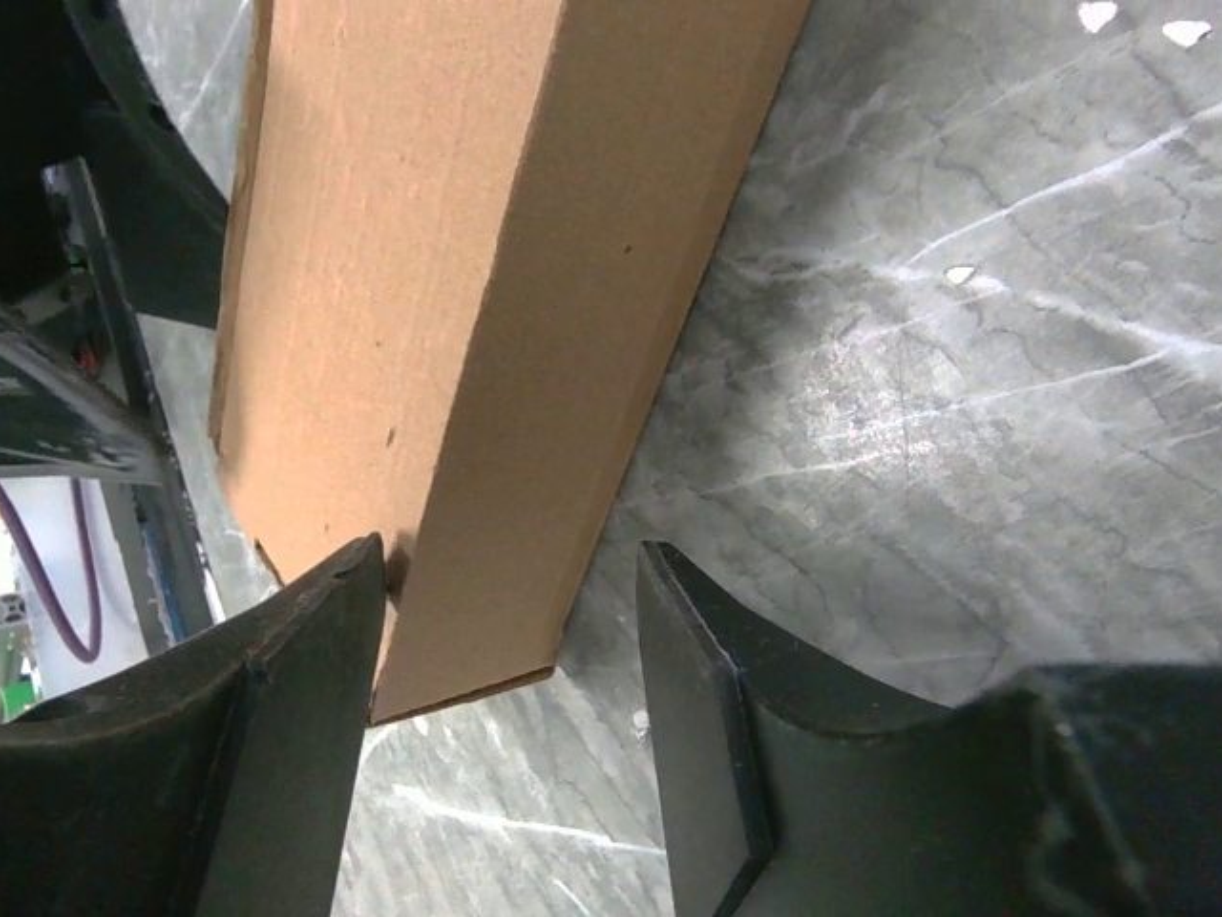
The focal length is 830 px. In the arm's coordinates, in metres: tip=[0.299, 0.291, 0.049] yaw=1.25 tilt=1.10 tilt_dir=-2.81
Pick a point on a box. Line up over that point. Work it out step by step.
Box: at (497, 144)
Spot straight below the gripper: (650, 535)
Error right in the image ≈ 0.016 m (measured in the arm's xy plane; from this camera angle, the point appears left of the landing spot)
Error up in the image ≈ 0.065 m
Image right, in the arm's axes = (cos(yaw), sin(yaw)) = (cos(1.25), sin(1.25)) = (0.315, 0.949)
Image up, in the arm's axes = (-sin(yaw), cos(yaw)) = (-0.949, 0.315)
Move = error right * image right + error up * image up = 0.016 * (0.315, 0.949) + 0.065 * (-0.949, 0.315) = (-0.057, 0.036) m
Goal = tip + move = (0.299, 0.291) + (-0.057, 0.036) = (0.242, 0.327) m
Length of the move = sqrt((-0.057)^2 + 0.036^2) = 0.067 m
Lined up to begin with (within 0.02 m)? 0.067 >= 0.02, so no
